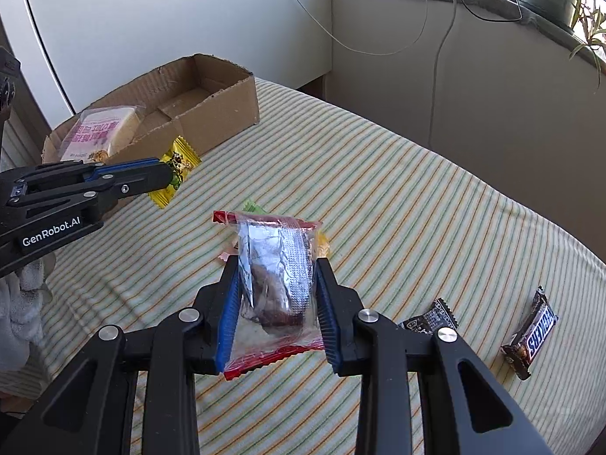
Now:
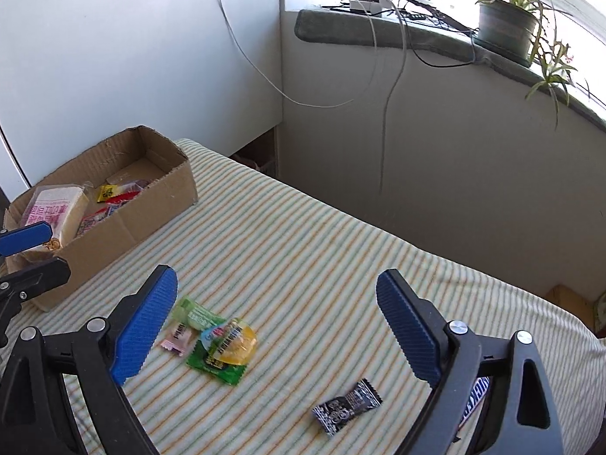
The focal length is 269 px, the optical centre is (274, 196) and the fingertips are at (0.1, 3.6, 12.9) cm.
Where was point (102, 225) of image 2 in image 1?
[161, 131]
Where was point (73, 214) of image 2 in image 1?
[123, 131]
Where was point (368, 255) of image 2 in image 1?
[435, 176]
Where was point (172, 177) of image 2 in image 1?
[236, 89]
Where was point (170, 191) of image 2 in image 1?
[234, 104]
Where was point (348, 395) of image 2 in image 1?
[426, 315]
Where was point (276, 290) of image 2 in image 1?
[347, 201]
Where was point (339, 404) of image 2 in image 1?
[418, 324]
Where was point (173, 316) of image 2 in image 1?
[237, 223]
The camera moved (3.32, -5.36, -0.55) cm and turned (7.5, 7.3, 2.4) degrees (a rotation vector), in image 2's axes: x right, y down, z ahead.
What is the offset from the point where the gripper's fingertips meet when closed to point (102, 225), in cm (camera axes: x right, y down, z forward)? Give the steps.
In image 1: (161, 131)
Lens distortion: too large to triangulate
Estimated depth ≈ 22.3 cm
Right of the camera ≈ -16.7 cm
Down from the camera ≈ 2.8 cm
From the fingertips = (right, down, depth) - fingertips = (-16.7, 2.8, 22.3) - (0.1, 3.6, 12.9) = (-16.8, -0.8, 9.4) cm
Between the fingers? no
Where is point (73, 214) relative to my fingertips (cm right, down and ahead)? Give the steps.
In image 1: (123, 131)
Lens distortion: too large to triangulate
Estimated depth ≈ 25.1 cm
Right of the camera ≈ -23.7 cm
Down from the camera ≈ 2.1 cm
From the fingertips = (right, down, depth) - fingertips = (-23.7, 2.1, 25.1) - (0.1, 3.6, 12.9) = (-23.8, -1.5, 12.2) cm
Between the fingers? no
